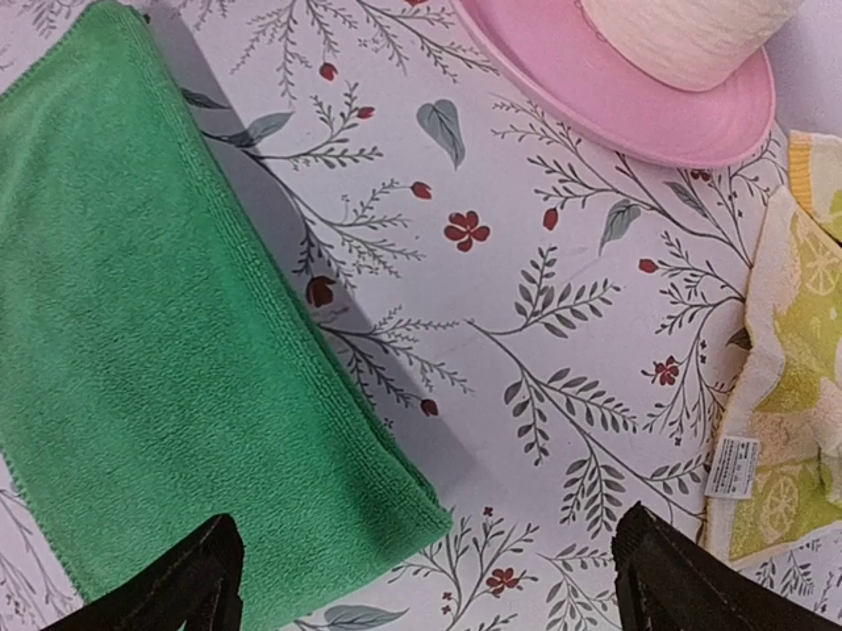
Q: Relative to the pink saucer at (542, 42), is the pale yellow printed towel at (784, 404) up or down in the image? Answer in JSON.
A: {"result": "down"}
Q: Which way does the pink saucer at (542, 42) have to go in the picture to reach the green towel at (174, 391)? Up or down? Answer in JSON.
A: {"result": "down"}
Q: The pale yellow printed towel at (784, 404) is where the green towel at (174, 391) has to end up. Which way does it move, left or right? Answer in JSON.
A: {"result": "right"}
